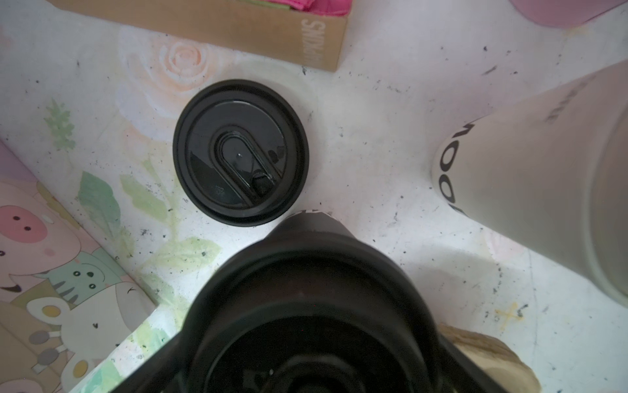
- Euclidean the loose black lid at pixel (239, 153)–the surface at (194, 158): 0.028 meters
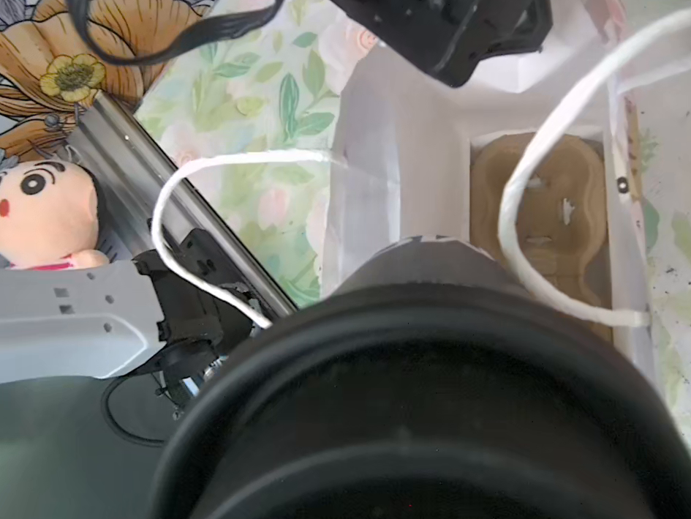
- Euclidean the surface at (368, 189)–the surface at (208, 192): 0.363 meters
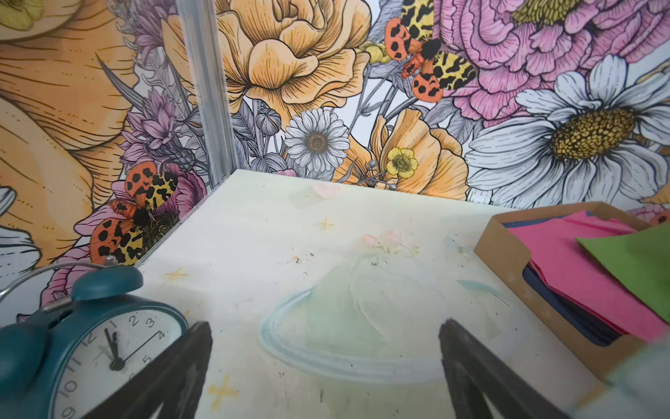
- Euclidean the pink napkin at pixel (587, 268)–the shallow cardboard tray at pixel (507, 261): 0.072 meters
